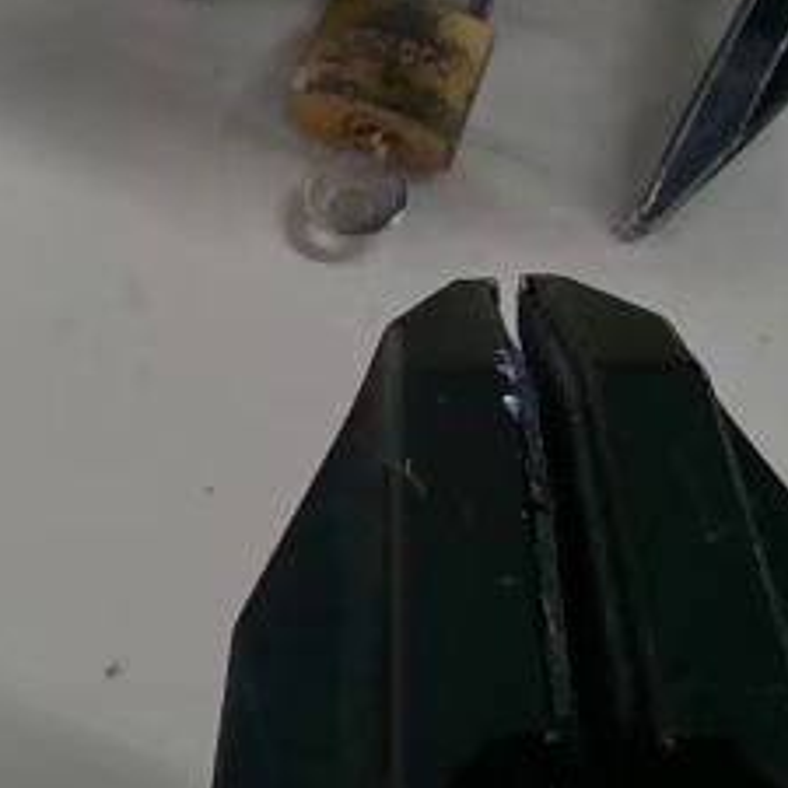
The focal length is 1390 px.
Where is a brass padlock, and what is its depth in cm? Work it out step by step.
Pixel: (386, 82)
Edge pixels: (324, 18), (482, 76)
Size in pixels = sqrt((482 - 324)^2 + (76 - 18)^2) = 168 px
Physical size: about 2.2 cm
Distance = focal length * physical size / size in pixels = 1390 * 2.2 / 168 = 18.2 cm
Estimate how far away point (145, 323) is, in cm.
15.2
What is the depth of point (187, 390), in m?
0.148
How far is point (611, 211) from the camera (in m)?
0.171
